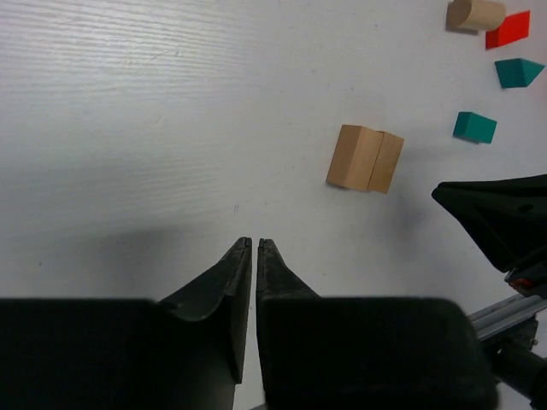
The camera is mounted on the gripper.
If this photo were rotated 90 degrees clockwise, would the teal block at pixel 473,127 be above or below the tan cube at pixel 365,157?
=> Below
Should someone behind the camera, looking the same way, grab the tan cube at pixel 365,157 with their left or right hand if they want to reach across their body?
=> Left
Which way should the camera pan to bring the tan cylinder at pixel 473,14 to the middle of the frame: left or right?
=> Right
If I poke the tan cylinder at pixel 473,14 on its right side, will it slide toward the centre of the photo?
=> Yes
